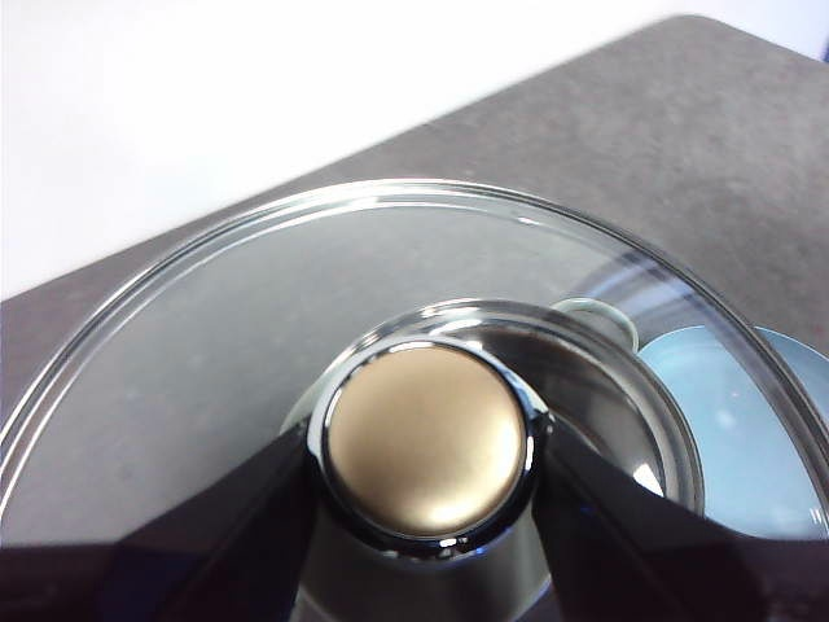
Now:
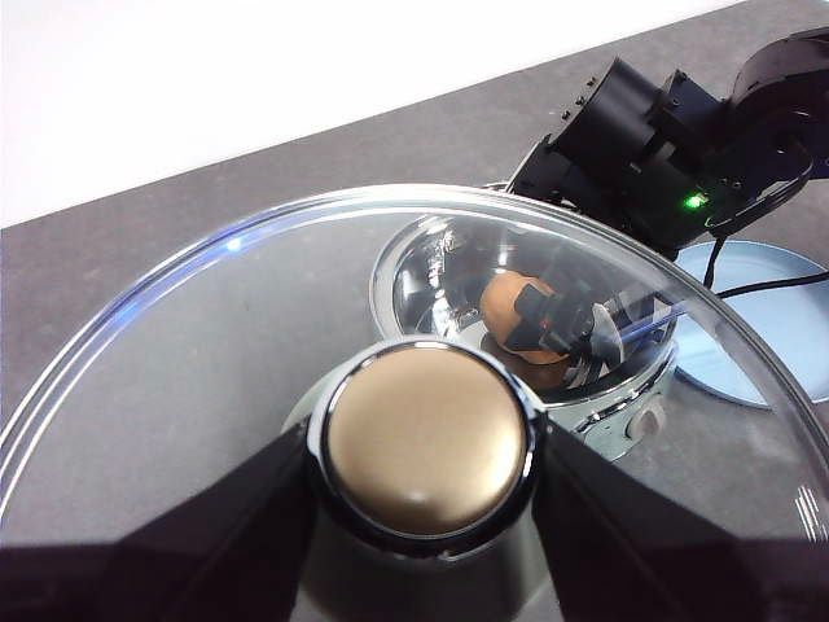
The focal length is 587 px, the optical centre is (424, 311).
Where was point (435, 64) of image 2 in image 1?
[331, 126]
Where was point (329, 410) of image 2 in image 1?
moved
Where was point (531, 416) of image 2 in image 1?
on the gripper
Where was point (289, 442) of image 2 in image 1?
on the gripper
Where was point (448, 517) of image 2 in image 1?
moved
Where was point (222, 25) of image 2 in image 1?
[58, 113]
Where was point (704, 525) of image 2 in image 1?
on the gripper
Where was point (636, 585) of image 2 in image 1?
on the gripper
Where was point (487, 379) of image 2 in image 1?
moved
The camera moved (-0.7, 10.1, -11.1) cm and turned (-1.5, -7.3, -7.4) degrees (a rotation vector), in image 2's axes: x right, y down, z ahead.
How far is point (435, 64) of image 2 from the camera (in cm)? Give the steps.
Match in image 1: (331, 126)
Lens distortion: small
Without the rotation = (331, 126) rotated by (1.5, 7.3, 7.4) degrees = (431, 105)
Parallax in y = 105 - 64 = 41 px
Pixels from centre = 105 - 311 = -206 px
Depth = (focal length * move down - pixels from centre * move ahead) / parallax = (587 * 10.1 - (-206) * (-11.1)) / 41 = (5928.7 - 2286.6) / 41 = 3642.1 / 41 = 88.8 cm
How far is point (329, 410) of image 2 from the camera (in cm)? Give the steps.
Match in image 1: it moved, so can't triangulate
Depth by eye: about 10.7 cm
